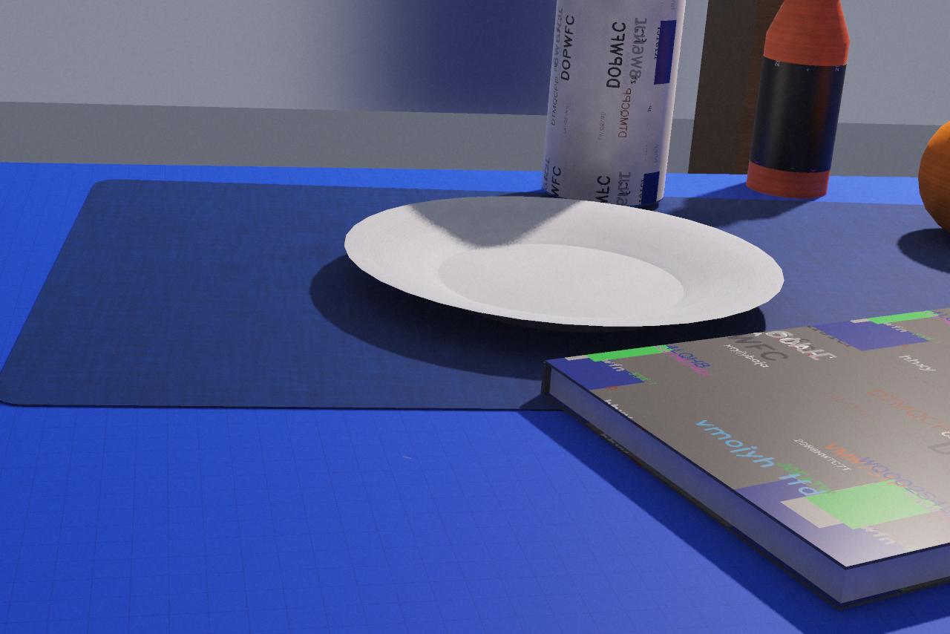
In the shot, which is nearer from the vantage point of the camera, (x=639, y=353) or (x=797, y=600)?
(x=797, y=600)

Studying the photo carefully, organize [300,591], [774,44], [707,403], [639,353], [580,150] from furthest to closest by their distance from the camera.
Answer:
1. [774,44]
2. [580,150]
3. [639,353]
4. [707,403]
5. [300,591]

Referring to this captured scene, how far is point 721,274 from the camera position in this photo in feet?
1.98

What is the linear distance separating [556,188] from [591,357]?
26.1cm

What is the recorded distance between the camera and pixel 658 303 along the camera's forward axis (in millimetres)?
580

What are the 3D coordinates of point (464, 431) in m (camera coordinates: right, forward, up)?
(-0.003, 0.456, -0.037)

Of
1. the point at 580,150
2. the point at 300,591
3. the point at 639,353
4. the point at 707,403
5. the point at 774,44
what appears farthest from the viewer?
the point at 774,44

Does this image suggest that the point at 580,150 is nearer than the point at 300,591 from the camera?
No

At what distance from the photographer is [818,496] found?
396 millimetres

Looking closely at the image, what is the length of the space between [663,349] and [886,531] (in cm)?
13.9

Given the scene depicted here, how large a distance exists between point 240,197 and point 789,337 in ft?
1.01

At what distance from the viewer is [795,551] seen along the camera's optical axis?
37.8 cm

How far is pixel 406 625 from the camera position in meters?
0.34

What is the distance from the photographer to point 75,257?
0.60 metres

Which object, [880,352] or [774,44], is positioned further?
[774,44]

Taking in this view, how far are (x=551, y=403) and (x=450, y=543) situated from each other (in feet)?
0.35

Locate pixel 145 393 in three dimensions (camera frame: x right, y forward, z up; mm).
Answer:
(-110, 466, -25)

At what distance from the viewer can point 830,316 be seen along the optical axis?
23.30 inches

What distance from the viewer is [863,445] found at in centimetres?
43.2

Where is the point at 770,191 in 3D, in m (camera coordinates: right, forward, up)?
(0.168, 0.796, 0.071)

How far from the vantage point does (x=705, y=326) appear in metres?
0.57

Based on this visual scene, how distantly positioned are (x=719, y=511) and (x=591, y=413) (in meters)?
0.07

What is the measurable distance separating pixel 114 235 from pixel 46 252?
3.7 cm
